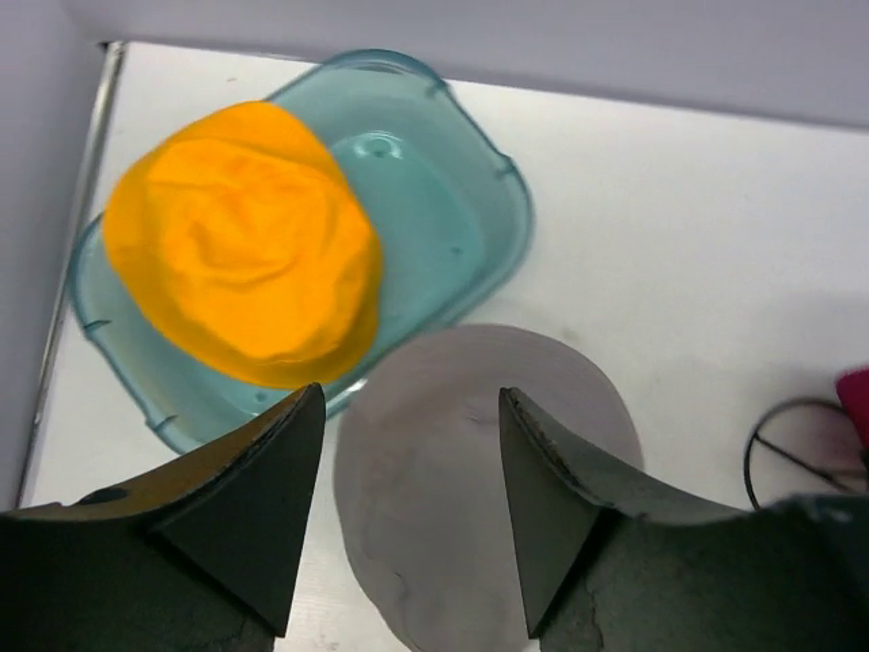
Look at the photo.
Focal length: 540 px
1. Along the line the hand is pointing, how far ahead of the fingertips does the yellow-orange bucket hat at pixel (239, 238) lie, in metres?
0.215
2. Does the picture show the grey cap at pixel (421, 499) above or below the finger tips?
below
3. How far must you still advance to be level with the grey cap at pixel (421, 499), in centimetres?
2.9
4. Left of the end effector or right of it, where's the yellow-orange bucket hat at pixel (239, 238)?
left
